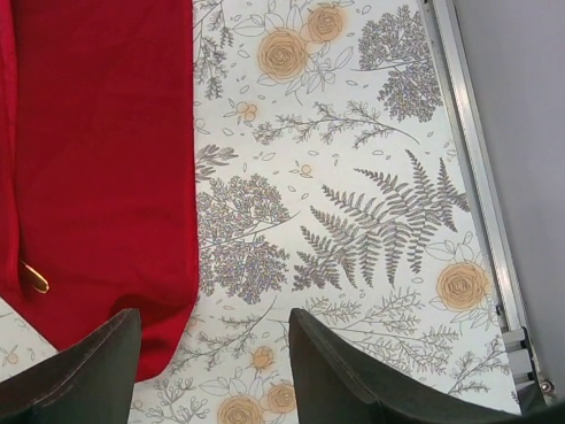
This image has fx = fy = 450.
tool tip to the red napkin seen at (24, 117)	30.8 centimeters
